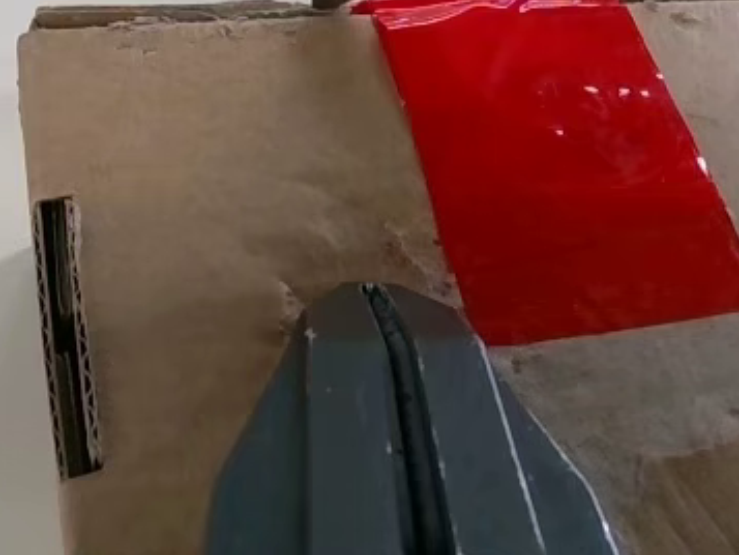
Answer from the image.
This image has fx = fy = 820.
Of point (479, 471) and the tape at (562, 164), the more remote from the camera is the tape at (562, 164).
The range from the camera to point (398, 489) is 2.5 inches.
From the viewpoint of this photo, point (398, 427) is 2.7 inches away.
The straight-line distance between point (133, 421) and point (398, 489) is 1.7 inches.
The camera is separated from point (102, 228) by 4.1 inches.
Measured in 3D, the distance from point (404, 42) to the tape at (562, 164) is 1.2 inches.
